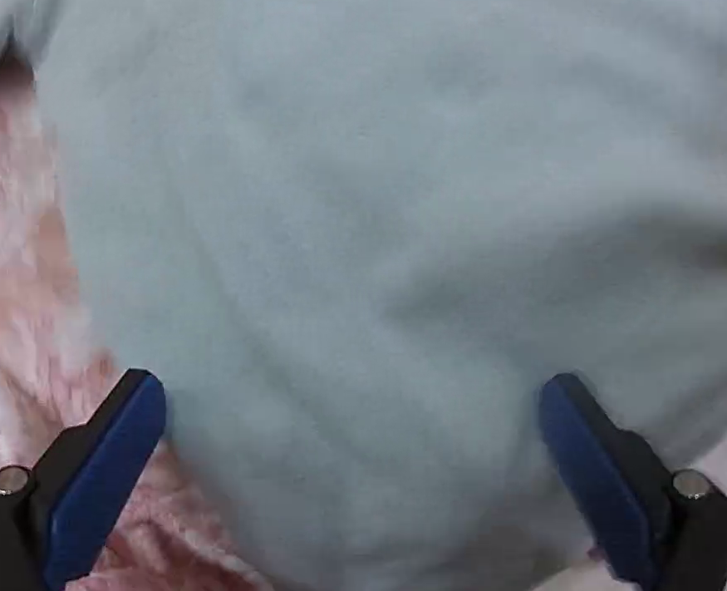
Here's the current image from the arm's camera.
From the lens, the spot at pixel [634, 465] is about 8 cm away.
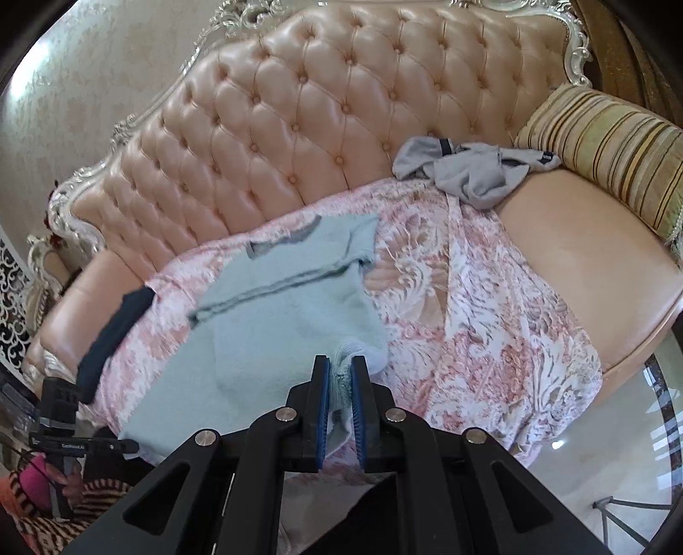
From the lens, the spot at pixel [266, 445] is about 6 cm away.
